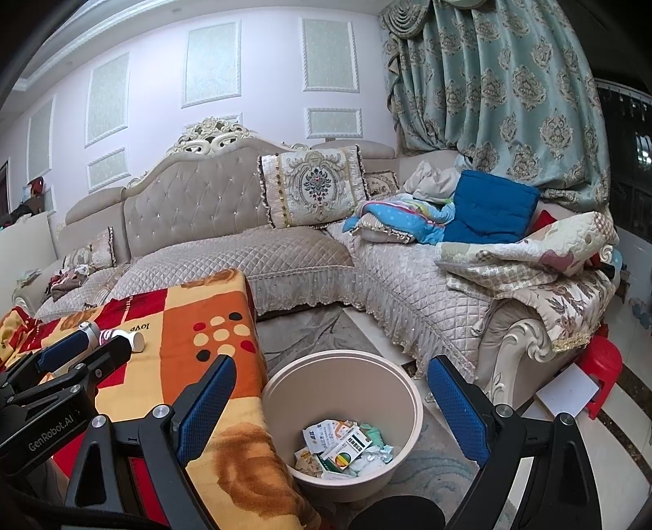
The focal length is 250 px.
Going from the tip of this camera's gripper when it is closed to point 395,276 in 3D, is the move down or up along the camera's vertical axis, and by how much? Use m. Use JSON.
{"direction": "up", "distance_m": 0.087}

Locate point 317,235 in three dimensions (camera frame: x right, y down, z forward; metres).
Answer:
(-0.061, -0.294, 1.355)

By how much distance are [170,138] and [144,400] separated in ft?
6.45

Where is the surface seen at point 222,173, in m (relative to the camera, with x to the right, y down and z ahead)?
(-0.711, -0.782, 1.458)

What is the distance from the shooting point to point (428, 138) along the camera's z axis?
1496 mm

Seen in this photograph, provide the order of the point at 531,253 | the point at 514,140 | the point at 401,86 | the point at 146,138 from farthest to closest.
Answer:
the point at 401,86
the point at 146,138
the point at 514,140
the point at 531,253

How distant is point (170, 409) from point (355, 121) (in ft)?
7.49

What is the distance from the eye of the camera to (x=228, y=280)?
0.64m

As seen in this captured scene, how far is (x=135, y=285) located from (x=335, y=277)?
1.07m

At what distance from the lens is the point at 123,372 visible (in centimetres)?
32.7

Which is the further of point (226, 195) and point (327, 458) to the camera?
point (226, 195)

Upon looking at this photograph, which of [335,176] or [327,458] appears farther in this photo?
[335,176]

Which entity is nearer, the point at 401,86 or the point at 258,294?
the point at 258,294

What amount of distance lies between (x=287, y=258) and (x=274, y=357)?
1.564 feet

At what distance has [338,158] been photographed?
4.968 feet

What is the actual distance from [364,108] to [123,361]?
2344 millimetres

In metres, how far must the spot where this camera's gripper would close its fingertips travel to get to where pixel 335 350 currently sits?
0.35

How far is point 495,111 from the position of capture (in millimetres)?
875

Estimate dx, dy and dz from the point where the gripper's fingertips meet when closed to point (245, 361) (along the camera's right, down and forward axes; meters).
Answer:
(-0.130, 0.075, 0.238)

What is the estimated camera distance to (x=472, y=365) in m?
0.58

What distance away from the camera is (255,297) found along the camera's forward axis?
3.952ft

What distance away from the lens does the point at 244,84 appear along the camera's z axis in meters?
1.40

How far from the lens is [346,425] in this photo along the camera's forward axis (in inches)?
20.41

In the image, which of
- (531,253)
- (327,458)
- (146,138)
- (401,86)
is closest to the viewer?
(327,458)

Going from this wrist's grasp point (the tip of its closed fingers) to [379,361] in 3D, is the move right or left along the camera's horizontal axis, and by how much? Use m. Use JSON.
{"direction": "right", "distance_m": 0.093}

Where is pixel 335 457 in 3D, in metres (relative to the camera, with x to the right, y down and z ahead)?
(0.015, 0.341, 0.430)

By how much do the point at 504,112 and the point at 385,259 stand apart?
109.3 cm
